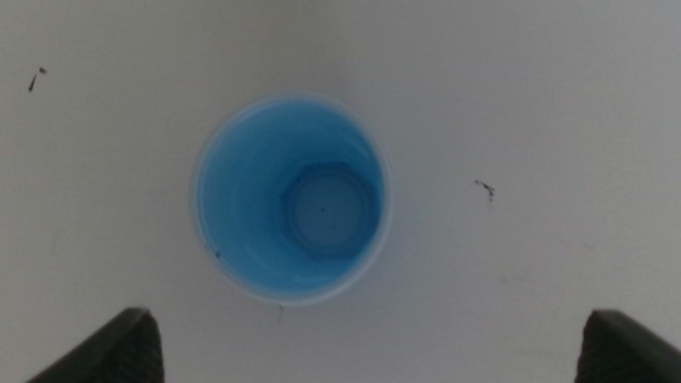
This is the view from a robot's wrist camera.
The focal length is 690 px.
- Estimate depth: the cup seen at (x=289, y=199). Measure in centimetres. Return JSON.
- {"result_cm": 31.1}
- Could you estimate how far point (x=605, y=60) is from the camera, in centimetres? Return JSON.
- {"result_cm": 31.5}
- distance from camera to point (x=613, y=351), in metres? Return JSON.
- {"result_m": 0.105}
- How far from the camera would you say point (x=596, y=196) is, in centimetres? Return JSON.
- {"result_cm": 30.8}
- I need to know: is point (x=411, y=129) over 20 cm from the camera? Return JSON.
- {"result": true}
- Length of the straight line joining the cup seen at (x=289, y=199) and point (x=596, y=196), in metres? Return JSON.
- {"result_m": 0.137}
